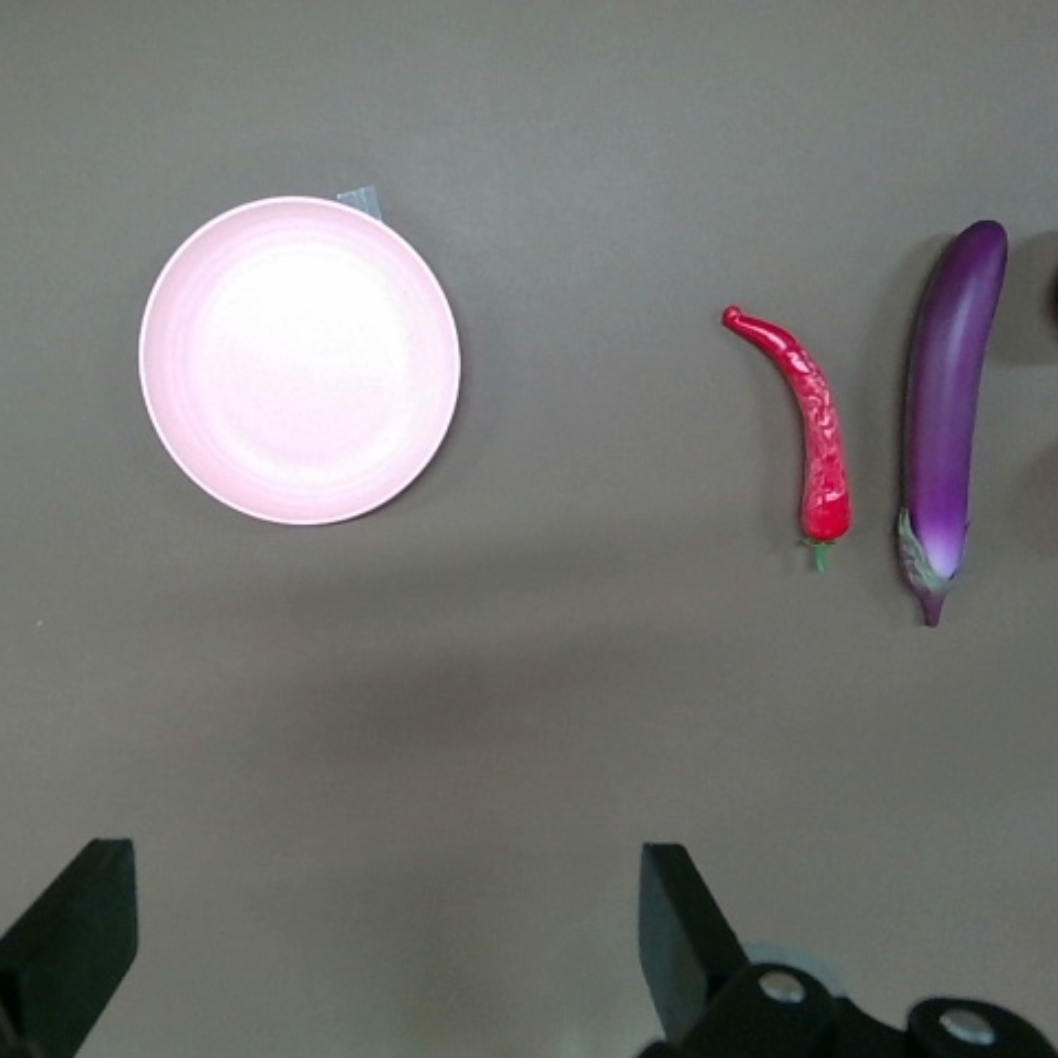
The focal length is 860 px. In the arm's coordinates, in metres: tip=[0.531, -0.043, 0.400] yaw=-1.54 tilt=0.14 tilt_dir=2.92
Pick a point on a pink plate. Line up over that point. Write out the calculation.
Pink plate: pixel (298, 336)
Spot straight below the gripper: (450, 497)
Gap right in the image: about -0.093 m
Gap up in the image: about 0.105 m
Image right, in the arm's axes = (cos(yaw), sin(yaw)) = (cos(-1.54), sin(-1.54)) = (0.031, -1.000)
Image up, in the arm's axes = (-sin(yaw), cos(yaw)) = (1.000, 0.031)
Move = gap right * image right + gap up * image up = -0.093 * (0.031, -1.000) + 0.105 * (1.000, 0.031) = (0.102, 0.096) m
Goal = tip + move = (0.531, -0.043) + (0.102, 0.096) = (0.633, 0.053) m
Length of the move = sqrt(0.102^2 + 0.096^2) = 0.140 m
Lined up already (within 0.02 m)? 0.140 >= 0.02, so no
